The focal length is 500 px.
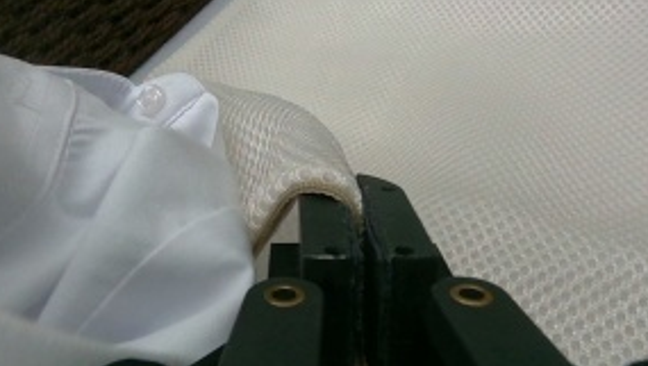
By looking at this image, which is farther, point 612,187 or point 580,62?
point 580,62

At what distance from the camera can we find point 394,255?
7.9cm

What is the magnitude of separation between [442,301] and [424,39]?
0.23 meters

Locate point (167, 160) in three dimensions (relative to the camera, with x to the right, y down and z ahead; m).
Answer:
(-0.048, -0.007, 0.148)

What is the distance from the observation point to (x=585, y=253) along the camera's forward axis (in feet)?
0.56

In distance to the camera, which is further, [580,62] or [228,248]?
[580,62]

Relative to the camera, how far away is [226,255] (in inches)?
4.53

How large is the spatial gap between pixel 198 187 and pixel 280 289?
7.2 cm

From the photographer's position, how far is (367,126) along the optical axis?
24.0 centimetres

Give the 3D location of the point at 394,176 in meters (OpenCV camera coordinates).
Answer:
(0.030, -0.003, 0.213)

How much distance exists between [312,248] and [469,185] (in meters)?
0.14

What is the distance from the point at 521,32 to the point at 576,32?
25 mm

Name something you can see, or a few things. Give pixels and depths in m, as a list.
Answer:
- lip (301,155): 0.121 m

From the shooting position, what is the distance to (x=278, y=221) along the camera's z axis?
0.11 m

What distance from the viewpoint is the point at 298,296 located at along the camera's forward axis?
0.239ft

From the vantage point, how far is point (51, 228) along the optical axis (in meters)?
0.16

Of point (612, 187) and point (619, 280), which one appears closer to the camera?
point (619, 280)

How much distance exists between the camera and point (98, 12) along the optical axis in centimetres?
29.6
